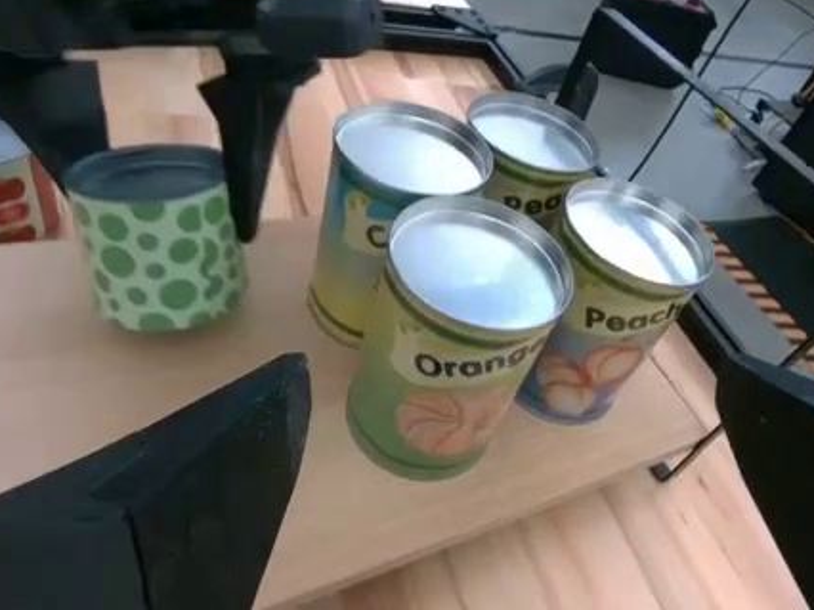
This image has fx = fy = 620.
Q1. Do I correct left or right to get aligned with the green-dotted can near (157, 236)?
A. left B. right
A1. A

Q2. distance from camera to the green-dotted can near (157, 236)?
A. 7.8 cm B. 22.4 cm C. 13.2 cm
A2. B

